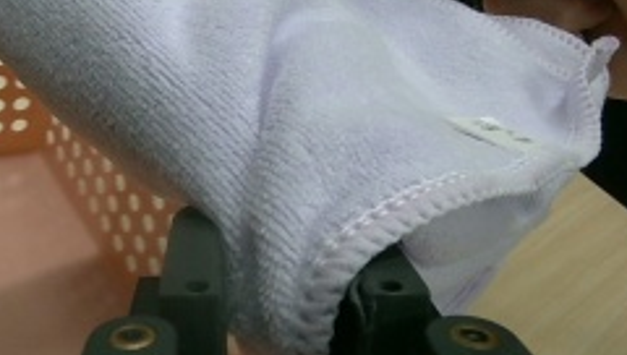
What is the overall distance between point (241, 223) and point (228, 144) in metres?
0.014

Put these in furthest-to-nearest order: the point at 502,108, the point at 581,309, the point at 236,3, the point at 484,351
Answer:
the point at 581,309
the point at 502,108
the point at 236,3
the point at 484,351

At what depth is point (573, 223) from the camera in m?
0.616

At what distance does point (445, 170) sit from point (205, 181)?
0.040 m

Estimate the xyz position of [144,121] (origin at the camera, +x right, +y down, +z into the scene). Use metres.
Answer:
(-0.031, -0.010, 0.101)

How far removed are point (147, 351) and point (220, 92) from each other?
0.171 ft

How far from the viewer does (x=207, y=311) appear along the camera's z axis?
0.246 ft

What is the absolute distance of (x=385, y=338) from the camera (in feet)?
0.261

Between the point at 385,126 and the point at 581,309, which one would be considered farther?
the point at 581,309

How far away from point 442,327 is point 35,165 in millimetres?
320

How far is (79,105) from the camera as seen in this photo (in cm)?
11.1

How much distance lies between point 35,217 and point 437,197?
27.7cm

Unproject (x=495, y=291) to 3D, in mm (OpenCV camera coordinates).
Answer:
(139, 90, 468)

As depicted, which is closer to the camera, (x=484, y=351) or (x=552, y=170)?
(x=484, y=351)

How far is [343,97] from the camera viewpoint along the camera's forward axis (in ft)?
0.364

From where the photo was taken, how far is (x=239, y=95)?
103 mm

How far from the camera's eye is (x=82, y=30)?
0.103 meters

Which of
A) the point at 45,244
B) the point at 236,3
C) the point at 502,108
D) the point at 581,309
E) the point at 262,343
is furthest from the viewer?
the point at 581,309

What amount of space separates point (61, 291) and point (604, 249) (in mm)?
525

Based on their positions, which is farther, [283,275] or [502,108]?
[502,108]

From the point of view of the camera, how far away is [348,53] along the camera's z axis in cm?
13.0

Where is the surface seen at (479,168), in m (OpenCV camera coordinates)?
(0.027, -0.001, 0.102)

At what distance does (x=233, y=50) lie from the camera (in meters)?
0.111
